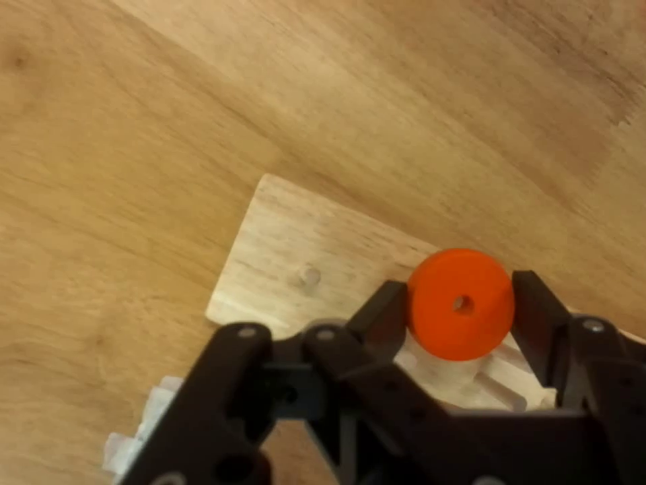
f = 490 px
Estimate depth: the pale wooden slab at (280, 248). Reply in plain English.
The camera sees the pale wooden slab at (280, 248) at a depth of 17 centimeters.
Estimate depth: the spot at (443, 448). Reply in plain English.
The camera sees the spot at (443, 448) at a depth of 7 centimeters.
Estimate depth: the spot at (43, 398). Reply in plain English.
The camera sees the spot at (43, 398) at a depth of 17 centimeters.
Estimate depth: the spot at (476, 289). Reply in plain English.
The camera sees the spot at (476, 289) at a depth of 16 centimeters.
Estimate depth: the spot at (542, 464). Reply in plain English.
The camera sees the spot at (542, 464) at a depth of 8 centimeters.
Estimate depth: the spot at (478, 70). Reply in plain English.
The camera sees the spot at (478, 70) at a depth of 19 centimeters.
